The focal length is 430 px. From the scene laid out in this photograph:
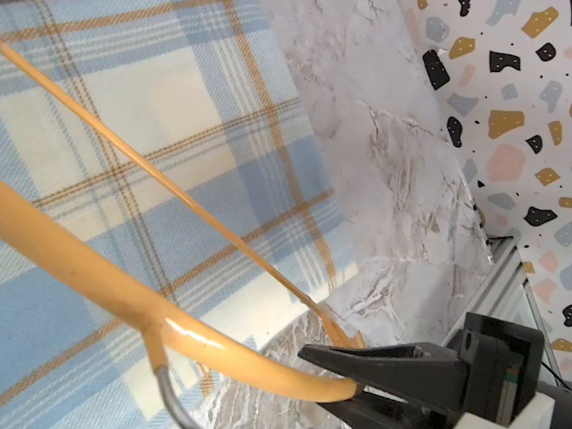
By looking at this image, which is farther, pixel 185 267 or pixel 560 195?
pixel 560 195

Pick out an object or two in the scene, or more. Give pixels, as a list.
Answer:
- thin metal hook [165, 393]

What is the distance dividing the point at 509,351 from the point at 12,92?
0.320 meters

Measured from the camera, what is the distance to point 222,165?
0.375 metres

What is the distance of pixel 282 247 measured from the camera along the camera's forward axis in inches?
16.03

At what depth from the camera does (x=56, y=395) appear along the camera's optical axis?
0.890 ft

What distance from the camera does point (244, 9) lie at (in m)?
0.404

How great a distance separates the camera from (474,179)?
742 millimetres

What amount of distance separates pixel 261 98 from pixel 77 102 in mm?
172

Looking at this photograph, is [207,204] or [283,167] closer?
[207,204]

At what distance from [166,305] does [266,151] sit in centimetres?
30.2

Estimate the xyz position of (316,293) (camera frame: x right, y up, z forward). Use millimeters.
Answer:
(28, -73, 429)

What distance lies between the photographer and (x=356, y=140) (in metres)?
0.518

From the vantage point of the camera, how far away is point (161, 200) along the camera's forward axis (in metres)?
0.335

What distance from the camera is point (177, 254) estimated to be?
339 mm

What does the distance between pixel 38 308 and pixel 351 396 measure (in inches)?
7.98

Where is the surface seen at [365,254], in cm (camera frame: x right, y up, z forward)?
(9.0, -4.4, 51.0)
